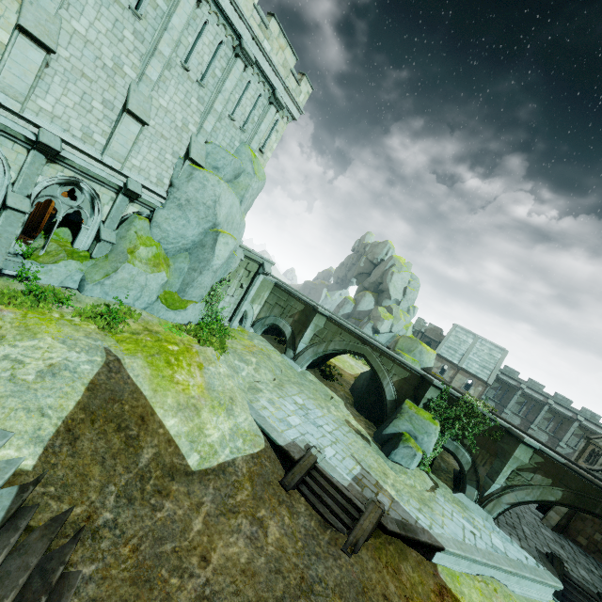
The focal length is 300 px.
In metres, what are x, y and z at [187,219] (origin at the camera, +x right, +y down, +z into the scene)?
(-5.79, -4.16, 15.38)

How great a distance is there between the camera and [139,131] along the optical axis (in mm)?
12750

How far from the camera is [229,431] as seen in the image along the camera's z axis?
1186 cm

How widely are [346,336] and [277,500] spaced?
1320 centimetres

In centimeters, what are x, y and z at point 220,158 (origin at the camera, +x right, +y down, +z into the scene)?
(-428, -757, 1600)

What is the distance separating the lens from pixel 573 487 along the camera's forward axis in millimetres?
15438

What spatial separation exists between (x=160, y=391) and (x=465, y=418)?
16893mm

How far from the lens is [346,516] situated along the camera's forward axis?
11.3 metres

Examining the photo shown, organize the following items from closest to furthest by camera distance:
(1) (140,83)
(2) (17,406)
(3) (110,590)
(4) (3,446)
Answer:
(3) (110,590), (4) (3,446), (2) (17,406), (1) (140,83)

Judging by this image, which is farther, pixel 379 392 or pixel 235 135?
pixel 379 392

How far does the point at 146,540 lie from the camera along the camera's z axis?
7340 mm

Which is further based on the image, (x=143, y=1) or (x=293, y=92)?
(x=293, y=92)

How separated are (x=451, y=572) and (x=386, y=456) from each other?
545 cm

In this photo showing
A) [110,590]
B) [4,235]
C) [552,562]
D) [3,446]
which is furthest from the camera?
[552,562]

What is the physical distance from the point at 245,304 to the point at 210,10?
16454mm

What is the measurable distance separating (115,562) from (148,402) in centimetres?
438

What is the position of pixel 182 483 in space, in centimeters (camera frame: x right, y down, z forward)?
(-365, 562, 924)

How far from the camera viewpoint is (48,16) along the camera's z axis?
9.66 m

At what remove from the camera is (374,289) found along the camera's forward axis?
184ft

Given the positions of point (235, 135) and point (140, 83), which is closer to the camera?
point (140, 83)

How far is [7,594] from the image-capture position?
16.6 ft

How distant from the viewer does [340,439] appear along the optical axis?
632 inches

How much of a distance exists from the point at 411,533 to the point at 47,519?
38.7ft
